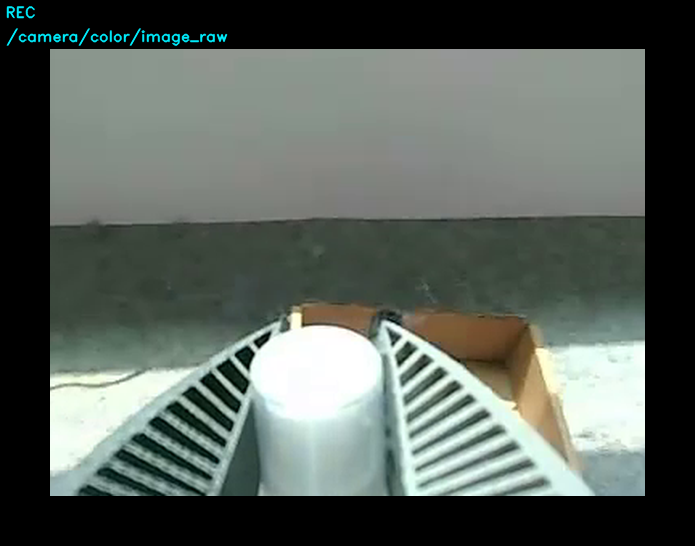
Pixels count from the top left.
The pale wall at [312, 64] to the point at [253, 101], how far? 4.6 cm.
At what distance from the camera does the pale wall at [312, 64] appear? 45.7 cm.
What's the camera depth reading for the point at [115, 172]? 48.6 cm.
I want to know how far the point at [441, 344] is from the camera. 46.3 cm.
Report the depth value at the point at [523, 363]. 45.6 cm.
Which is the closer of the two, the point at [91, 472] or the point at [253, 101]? The point at [91, 472].
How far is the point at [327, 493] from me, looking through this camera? 11.9 cm.
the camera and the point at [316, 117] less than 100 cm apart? Yes.
